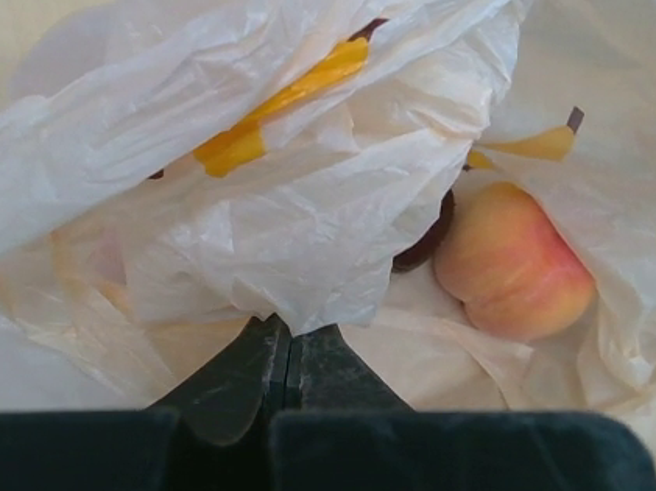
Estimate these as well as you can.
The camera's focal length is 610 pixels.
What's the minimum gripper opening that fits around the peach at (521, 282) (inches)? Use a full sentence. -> Side to side, the width of the peach at (521, 282) is about 2.3 inches.
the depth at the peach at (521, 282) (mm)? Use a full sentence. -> The peach at (521, 282) appears at a camera distance of 282 millimetres.
